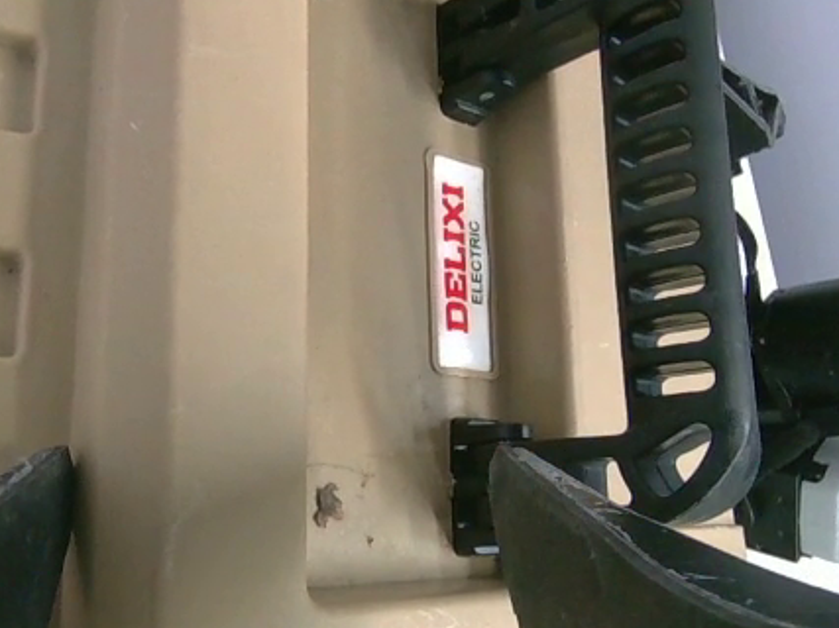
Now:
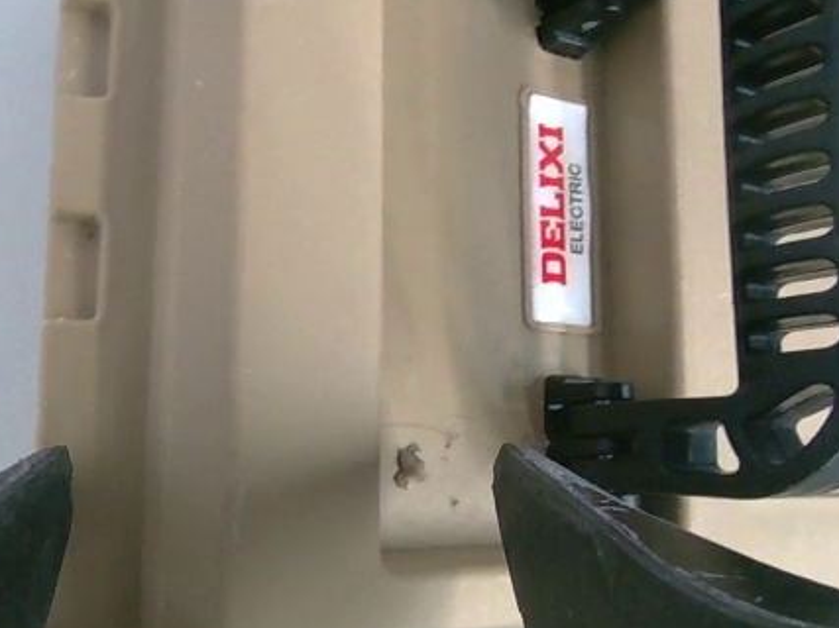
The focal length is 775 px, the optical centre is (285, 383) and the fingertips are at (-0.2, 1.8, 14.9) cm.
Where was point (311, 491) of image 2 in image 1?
[240, 531]
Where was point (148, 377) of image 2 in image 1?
[71, 415]
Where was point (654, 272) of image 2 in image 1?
[547, 322]
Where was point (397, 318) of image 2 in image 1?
[316, 360]
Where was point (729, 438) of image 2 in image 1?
[622, 473]
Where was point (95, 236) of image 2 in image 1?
[16, 272]
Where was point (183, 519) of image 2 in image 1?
[108, 560]
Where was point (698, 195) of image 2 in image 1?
[585, 254]
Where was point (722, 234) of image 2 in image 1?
[609, 289]
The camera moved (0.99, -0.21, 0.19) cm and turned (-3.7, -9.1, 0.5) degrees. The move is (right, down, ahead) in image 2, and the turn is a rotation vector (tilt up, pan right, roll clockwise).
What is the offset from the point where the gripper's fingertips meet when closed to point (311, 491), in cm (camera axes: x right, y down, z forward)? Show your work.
In image 1: (240, 531)
Lens distortion: small
Without the rotation = (240, 531) rotated by (3.7, 9.1, -0.5) degrees = (364, 480)
Disparity in x = 364 - 311 = 53 px
Pixels from centre = 364 - 285 = 79 px
Depth = (focal length * move right - pixels from centre * move ahead) / disparity = (775 * 0.99 - 79 * 0.19) / 53 = (767.25 - 15.01) / 53 = 752.24 / 53 = 14.2 cm
Right of the camera = (x - centre x) * depth / focal length = (311 - 285) * 14.2 / 775 = 0.5 cm
Down from the camera = (y - centre y) * depth / focal length = (491 - 383) * 14.2 / 775 = 2.0 cm
Offset = (right, down, depth) - fingertips = (0.5, 2.0, 14.2) - (-0.2, 1.8, 14.9) = (0.7, 0.2, -0.7) cm
Between the fingers? yes
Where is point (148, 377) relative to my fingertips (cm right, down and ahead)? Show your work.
In image 1: (71, 415)
Lens distortion: small
Without the rotation = (71, 415) rotated by (3.7, 9.1, -0.5) degrees = (199, 366)
Disparity in x = 199 - 148 = 51 px
Pixels from centre = 199 - 285 = -86 px
Depth = (focal length * move right - pixels from centre * move ahead) / disparity = (775 * 0.99 - (-86) * 0.19) / 51 = (767.25 - (-16.34)) / 51 = 783.59 / 51 = 15.4 cm
Right of the camera = (x - centre x) * depth / focal length = (148 - 285) * 15.4 / 775 = -2.7 cm
Down from the camera = (y - centre y) * depth / focal length = (377 - 383) * 15.4 / 775 = -0.1 cm
Offset = (right, down, depth) - fingertips = (-2.7, -0.1, 15.4) - (-0.2, 1.8, 14.9) = (-2.5, -1.9, 0.5) cm
Between the fingers? no
